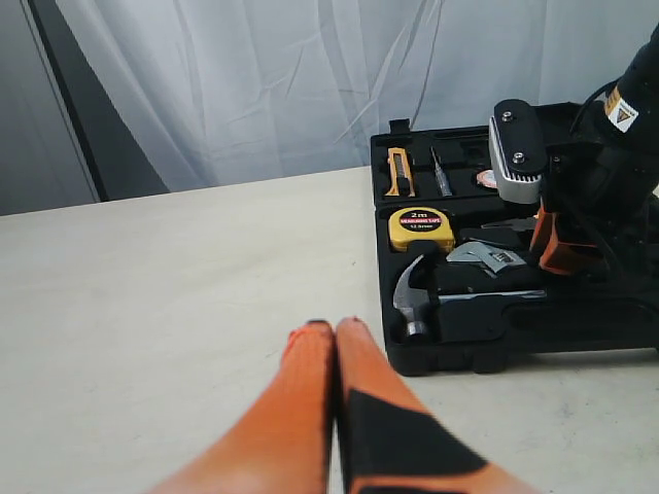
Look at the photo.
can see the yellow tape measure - Y
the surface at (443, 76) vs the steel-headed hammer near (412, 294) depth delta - 0.321m
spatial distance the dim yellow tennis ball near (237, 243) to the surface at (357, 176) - Not in this picture
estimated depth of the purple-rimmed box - Not in frame
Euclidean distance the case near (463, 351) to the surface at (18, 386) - 0.351m
